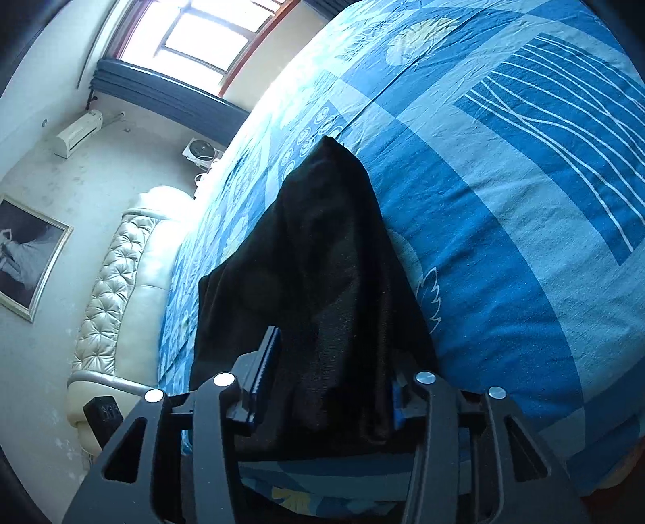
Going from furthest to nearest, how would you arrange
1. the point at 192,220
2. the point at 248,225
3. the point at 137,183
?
the point at 137,183 → the point at 192,220 → the point at 248,225

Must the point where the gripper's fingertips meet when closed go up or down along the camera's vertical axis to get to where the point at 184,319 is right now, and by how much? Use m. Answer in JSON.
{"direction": "down", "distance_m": 0.119}

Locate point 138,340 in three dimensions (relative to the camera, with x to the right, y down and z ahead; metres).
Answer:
(-1.001, 0.371, 1.005)

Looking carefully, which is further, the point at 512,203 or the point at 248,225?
the point at 248,225

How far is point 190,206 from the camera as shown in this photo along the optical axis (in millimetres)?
1744

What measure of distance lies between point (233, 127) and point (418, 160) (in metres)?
3.072

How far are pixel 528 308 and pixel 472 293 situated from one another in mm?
31

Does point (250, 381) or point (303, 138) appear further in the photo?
point (303, 138)

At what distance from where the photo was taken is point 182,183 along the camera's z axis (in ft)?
6.931

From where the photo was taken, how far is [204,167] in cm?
230.4

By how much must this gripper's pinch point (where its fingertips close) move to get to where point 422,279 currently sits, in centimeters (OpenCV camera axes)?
(5.2, -3.2, 0.2)

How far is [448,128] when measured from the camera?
141 millimetres

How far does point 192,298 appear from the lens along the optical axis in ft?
2.179

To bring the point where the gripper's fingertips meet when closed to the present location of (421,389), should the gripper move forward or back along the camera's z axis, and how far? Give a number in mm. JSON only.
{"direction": "back", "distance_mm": 59}

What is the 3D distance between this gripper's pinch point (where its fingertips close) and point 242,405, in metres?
0.067

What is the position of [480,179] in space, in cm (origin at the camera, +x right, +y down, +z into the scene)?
(8.8, -5.2, 11.6)

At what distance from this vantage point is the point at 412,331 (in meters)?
0.107

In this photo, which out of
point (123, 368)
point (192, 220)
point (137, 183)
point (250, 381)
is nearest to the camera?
point (250, 381)

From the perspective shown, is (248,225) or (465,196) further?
(248,225)

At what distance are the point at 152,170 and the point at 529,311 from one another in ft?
9.470

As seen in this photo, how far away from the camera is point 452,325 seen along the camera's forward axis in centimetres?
10.9

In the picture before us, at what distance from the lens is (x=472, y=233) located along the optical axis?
0.113m

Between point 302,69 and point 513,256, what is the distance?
911mm

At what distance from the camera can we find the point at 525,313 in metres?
0.082

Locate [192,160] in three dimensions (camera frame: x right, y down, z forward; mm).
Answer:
(-1460, -1205, 2230)

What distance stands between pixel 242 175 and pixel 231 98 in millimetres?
2617

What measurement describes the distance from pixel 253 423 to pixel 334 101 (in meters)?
0.392
